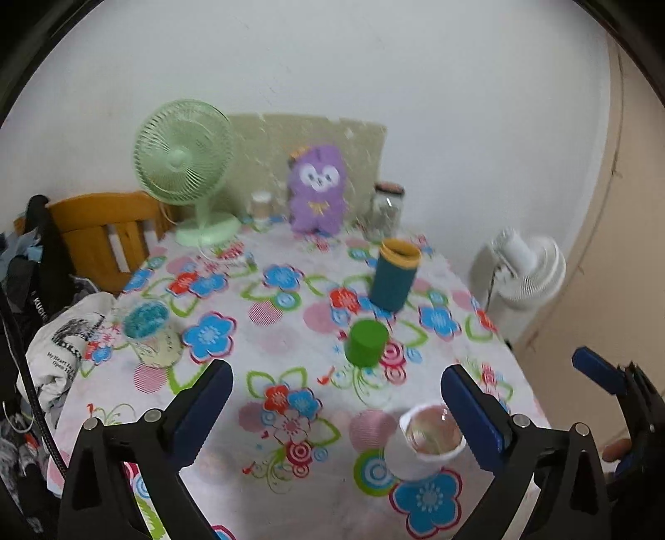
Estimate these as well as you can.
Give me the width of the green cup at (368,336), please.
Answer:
47 mm
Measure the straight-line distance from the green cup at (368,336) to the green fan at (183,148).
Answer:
444 mm
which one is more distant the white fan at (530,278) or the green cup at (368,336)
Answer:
the white fan
